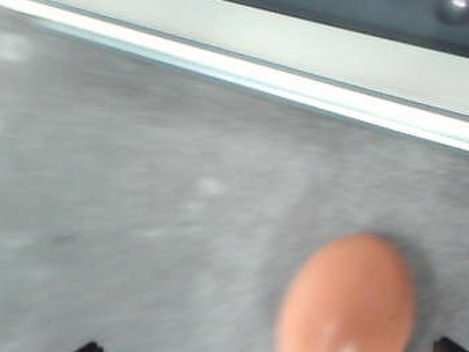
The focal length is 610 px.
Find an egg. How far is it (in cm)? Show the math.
Location: (348, 318)
Opposite edges: (286, 291), (405, 350)
Size in the image = √((405 - 286)² + (350 - 291)²) = 133 px
Real size ≈ 4.3 cm
Distance = focal length · real size / size in the image = 610 · 4.3 / 133 = 19.7 cm
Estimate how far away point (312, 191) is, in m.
0.248
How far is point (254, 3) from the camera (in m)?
0.208
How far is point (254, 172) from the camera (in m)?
0.257
